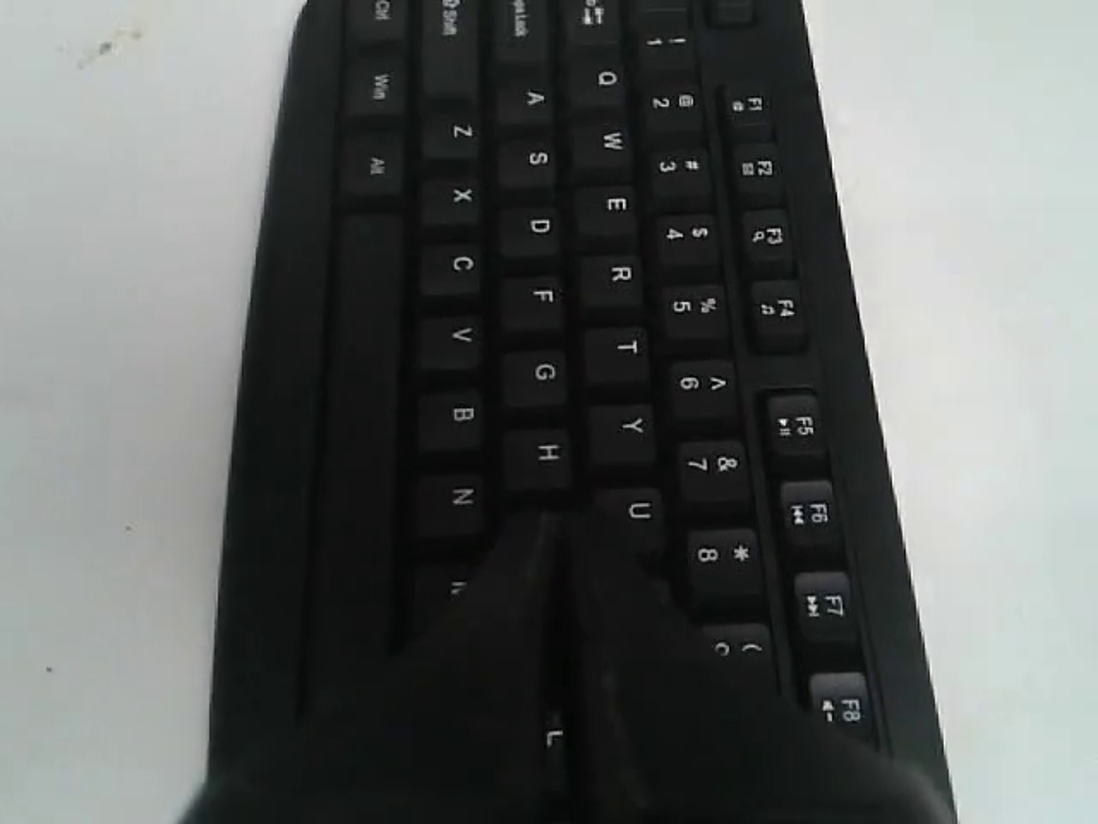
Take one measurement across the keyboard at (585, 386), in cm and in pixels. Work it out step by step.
Actual size ≈ 14.5 cm
Endpoints: (243, 373), (872, 397)
Apparent size = √((872 − 243)² + (397 − 373)²) = 629 px
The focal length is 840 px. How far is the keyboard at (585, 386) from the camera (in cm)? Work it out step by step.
Depth = focal length × actual size / apparent size = 840 × 14.5 / 629 = 19.4 cm
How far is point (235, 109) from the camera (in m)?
0.241
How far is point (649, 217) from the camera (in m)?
0.209
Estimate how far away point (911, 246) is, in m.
0.222
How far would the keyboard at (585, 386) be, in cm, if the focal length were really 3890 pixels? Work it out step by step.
Depth = focal length × actual size / apparent size = 3890 × 14.5 / 629 = 89.7 cm
